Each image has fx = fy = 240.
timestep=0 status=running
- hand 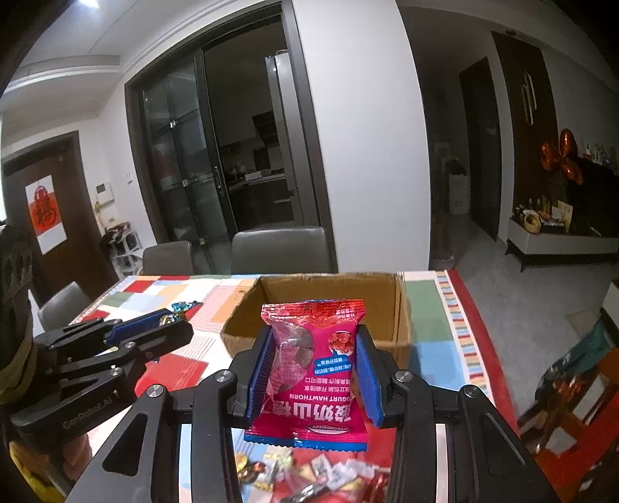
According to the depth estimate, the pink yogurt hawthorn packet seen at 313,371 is 4.1 inches from the camera.
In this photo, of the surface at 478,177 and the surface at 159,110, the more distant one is the surface at 478,177.
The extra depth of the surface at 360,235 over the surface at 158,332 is 51.1 inches.
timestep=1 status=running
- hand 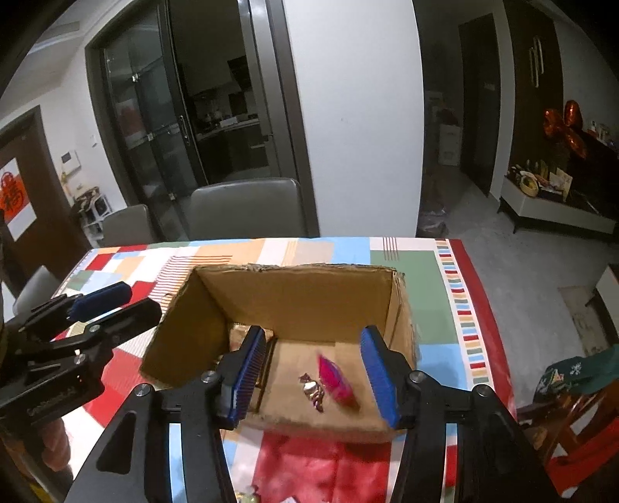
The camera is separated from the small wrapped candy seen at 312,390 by 10.5 inches.
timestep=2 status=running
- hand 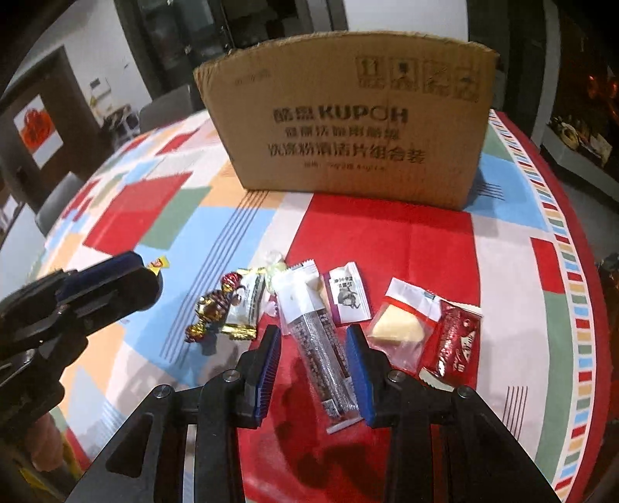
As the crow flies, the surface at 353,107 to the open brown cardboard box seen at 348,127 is 0.7 inches.
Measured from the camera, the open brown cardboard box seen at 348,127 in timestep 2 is 6.2 inches away.
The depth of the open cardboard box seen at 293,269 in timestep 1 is 9.5 inches.
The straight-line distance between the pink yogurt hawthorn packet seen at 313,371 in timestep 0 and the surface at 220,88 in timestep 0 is 163.5 inches.
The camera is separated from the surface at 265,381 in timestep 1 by 11.6 inches.
